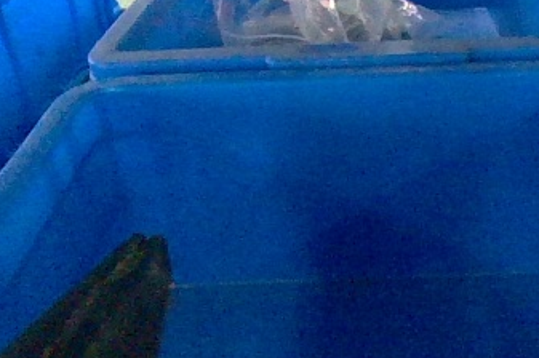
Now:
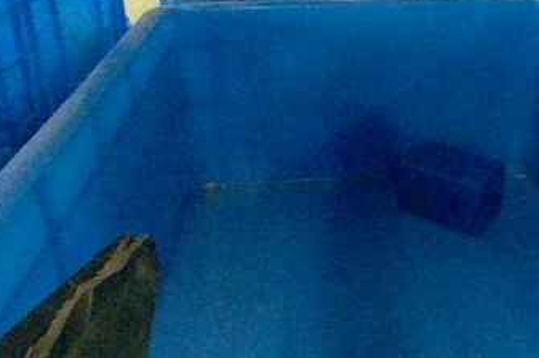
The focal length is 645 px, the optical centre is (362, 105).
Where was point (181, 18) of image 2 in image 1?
[108, 102]
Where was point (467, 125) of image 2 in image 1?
[494, 221]
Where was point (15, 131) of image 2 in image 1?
out of view
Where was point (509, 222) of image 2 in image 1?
out of view
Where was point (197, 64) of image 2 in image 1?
[136, 155]
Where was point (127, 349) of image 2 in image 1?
on the gripper
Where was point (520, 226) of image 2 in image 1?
out of view
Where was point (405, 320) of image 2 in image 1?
out of view
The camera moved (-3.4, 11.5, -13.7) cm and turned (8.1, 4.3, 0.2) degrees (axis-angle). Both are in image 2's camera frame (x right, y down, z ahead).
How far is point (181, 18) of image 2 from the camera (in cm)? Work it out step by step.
Same point in image 1: (108, 102)
Lens distortion: small
Without the rotation = (108, 102) rotated by (-8.1, -4.3, -0.2) degrees = (48, 196)
Parallax in y = 196 - 18 = 178 px
Pixels from centre = 196 - 105 = 91 px
Depth = (focal length * move down - pixels from centre * move ahead) / parallax = (645 * 11.5 - 91 * (-13.7)) / 178 = (7417.5 - (-1246.7)) / 178 = 8664.2 / 178 = 48.7 cm
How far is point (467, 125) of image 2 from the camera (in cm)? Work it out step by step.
Same point in image 1: (494, 221)
Lens distortion: small
Without the rotation = (494, 221) rotated by (-8.1, -4.3, -0.2) degrees = (449, 316)
Parallax in y = 316 - 125 = 191 px
Pixels from centre = 316 - 105 = 211 px
Depth = (focal length * move down - pixels from centre * move ahead) / parallax = (645 * 11.5 - 211 * (-13.7)) / 191 = (7417.5 - (-2890.7)) / 191 = 10308.2 / 191 = 54.0 cm
